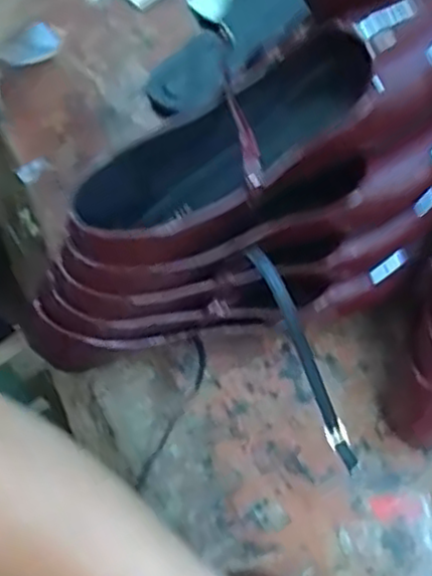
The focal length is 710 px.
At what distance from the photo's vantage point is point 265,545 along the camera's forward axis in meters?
0.443

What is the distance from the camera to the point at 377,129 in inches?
15.02

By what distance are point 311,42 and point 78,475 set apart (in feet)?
0.875

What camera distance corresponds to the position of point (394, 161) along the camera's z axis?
1.304 feet

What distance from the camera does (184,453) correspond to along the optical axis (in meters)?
0.471

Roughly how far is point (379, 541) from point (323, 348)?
0.137 metres

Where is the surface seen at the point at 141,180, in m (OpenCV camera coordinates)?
(-0.043, -0.061, 0.421)

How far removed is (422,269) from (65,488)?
26.4cm

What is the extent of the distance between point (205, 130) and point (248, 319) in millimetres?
121

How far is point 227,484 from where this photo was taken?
1.486ft

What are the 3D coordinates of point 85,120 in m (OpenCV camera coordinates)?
(-0.107, -0.137, 0.609)

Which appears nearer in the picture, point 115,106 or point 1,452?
point 1,452

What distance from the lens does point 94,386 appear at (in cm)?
50.8

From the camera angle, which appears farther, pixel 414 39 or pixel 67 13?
pixel 67 13

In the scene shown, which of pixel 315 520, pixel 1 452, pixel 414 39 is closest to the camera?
pixel 1 452

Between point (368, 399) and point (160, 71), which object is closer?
point (368, 399)

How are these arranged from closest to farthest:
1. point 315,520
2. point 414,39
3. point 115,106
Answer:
point 414,39 → point 315,520 → point 115,106

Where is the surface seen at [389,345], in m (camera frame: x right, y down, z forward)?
(0.122, 0.041, 0.493)

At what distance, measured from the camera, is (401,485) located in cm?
45.3

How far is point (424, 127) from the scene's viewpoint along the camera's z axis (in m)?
0.397

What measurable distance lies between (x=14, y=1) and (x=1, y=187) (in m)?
0.161

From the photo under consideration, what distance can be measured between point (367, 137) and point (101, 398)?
257 mm

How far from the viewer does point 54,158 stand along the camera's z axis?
0.593 meters
